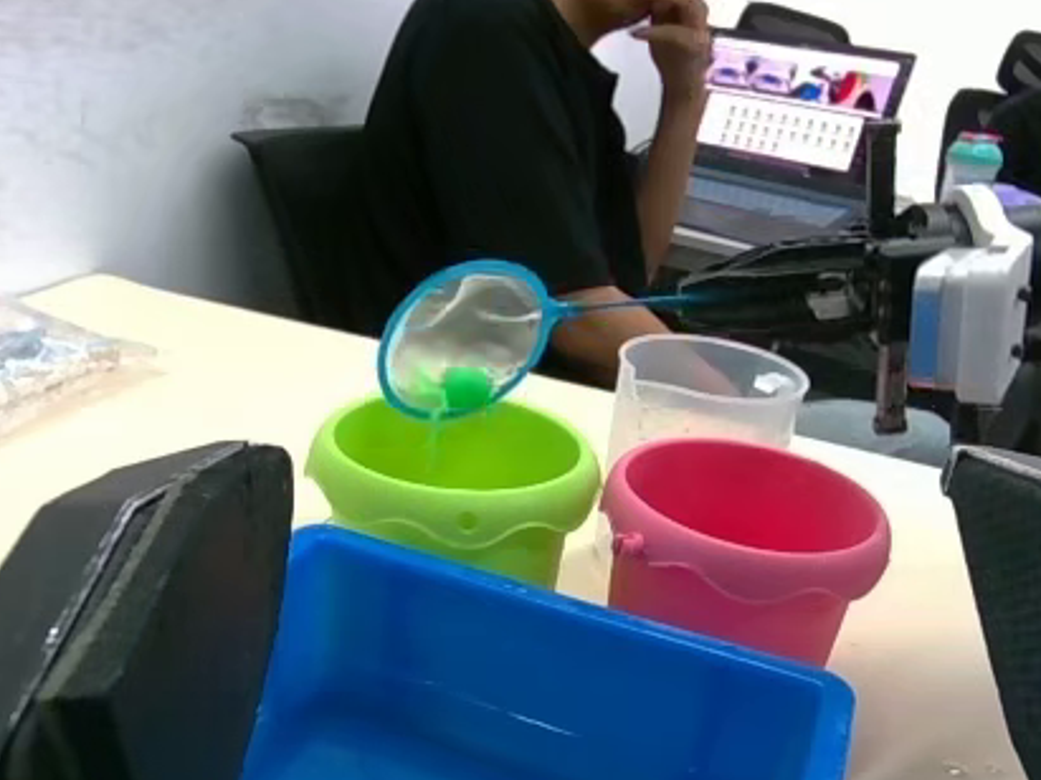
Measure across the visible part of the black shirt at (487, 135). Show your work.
Real size ≈ 28.3 cm
Endpoints: (364, 154), (617, 117)
Size in pixels = √((617 − 364)² + (154 − 117)²) = 256 px
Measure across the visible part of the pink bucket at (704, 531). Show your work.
Real size ≈ 10.3 cm
Endpoints: (603, 502), (876, 580)
Size in pixels = √((876 − 603)² + (580 − 502)²) = 284 px
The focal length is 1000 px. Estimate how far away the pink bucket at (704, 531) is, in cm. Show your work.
Distance from the camera = focal length × real size ÷ size in pixels = 1000 × 10.3 ÷ 284 = 36.3 cm
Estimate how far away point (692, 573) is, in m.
0.356
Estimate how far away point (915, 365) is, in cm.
35.4
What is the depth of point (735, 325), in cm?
41.2
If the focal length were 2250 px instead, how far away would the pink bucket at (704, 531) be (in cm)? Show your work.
Distance from the camera = focal length × real size ÷ size in pixels = 2250 × 10.3 ÷ 284 = 81.6 cm
